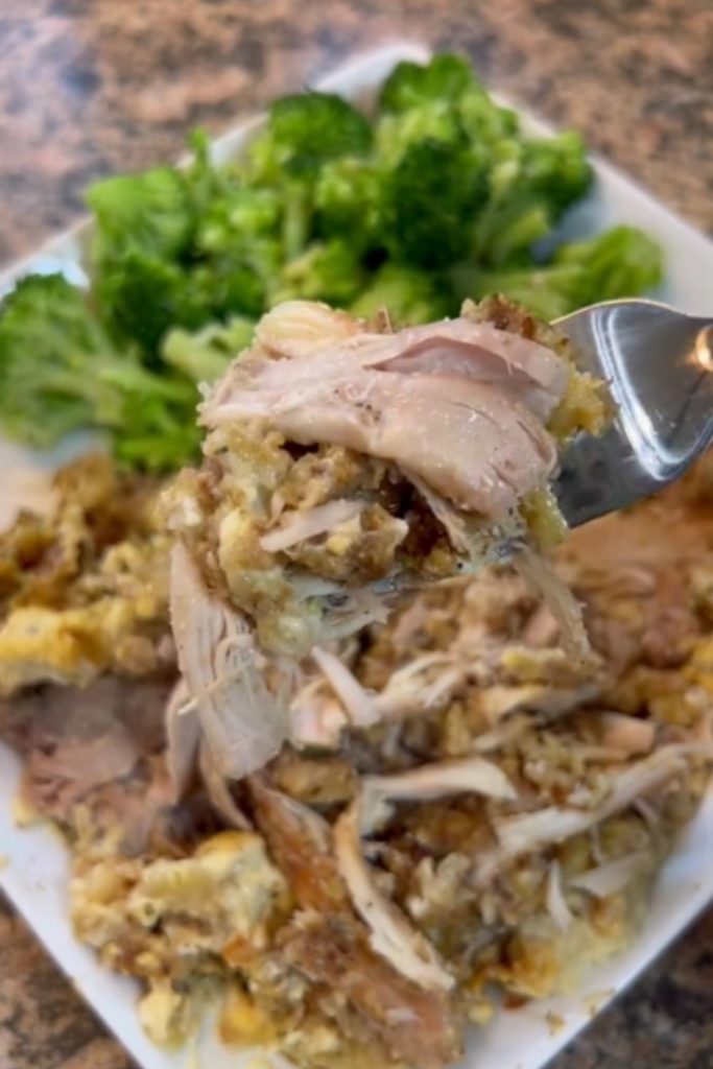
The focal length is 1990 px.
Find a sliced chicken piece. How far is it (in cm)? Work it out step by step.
Pixel: (411, 428)
Edges: (210, 402), (555, 459)
Size in the image = sqrt((555 - 210)^2 + (459 - 402)^2) = 350 px
True size ≈ 4.9 cm
Depth = focal length * true size / size in the image = 1990 * 4.9 / 350 = 27.9 cm
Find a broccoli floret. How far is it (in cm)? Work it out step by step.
Pixel: (574, 274)
Edges: (458, 293), (662, 259)
Size in the image = sqrt((662 - 458)^2 + (293 - 259)^2) = 207 px
True size ≈ 4.1 cm
Depth = focal length * true size / size in the image = 1990 * 4.1 / 207 = 39.4 cm
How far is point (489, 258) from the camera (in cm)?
40.9
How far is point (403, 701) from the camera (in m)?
0.35
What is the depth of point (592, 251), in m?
0.40
